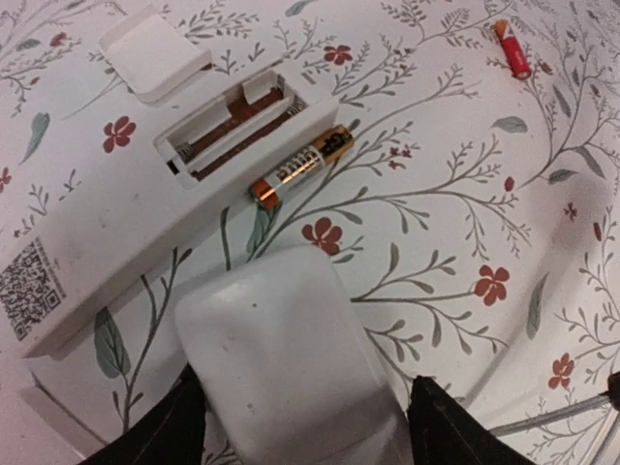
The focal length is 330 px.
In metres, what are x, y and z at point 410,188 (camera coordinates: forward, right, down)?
(0.126, 0.041, -0.016)

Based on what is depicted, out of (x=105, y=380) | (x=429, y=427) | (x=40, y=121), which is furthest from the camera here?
(x=40, y=121)

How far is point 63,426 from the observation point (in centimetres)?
8.3

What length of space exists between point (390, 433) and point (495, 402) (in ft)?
0.18

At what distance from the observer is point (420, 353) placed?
11.1 cm

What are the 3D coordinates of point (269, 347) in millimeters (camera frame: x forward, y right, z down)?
(92, -11, 35)

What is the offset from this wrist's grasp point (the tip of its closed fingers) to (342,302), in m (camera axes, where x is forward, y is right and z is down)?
(0.005, 0.010, -0.029)

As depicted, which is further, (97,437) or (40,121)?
(40,121)

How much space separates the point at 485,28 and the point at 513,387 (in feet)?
0.65

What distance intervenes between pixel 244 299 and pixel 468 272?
8.7 centimetres

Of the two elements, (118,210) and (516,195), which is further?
(516,195)

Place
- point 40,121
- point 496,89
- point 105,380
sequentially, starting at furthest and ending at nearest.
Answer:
point 496,89 > point 40,121 > point 105,380

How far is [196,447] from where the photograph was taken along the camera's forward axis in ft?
0.27

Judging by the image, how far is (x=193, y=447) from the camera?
0.08 meters

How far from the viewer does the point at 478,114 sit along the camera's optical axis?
14.0 cm

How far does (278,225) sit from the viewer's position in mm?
118

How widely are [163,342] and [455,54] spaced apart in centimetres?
19.1

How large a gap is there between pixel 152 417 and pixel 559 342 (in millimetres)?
164

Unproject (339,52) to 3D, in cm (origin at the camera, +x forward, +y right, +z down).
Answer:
(14.0, 1.5, -8.2)

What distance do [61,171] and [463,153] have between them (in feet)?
0.58

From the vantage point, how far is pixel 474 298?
11.8 cm

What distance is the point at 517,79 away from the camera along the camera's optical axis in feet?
0.49

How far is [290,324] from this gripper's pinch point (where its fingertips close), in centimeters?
2.4

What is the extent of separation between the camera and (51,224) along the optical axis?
8.8 cm

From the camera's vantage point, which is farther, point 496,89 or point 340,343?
point 496,89

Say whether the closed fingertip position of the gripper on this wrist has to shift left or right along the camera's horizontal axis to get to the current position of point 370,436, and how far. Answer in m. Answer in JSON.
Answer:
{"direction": "right", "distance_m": 0.020}

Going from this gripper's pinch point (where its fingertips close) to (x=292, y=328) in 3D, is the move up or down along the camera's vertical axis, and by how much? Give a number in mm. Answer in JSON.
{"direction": "up", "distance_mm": 22}
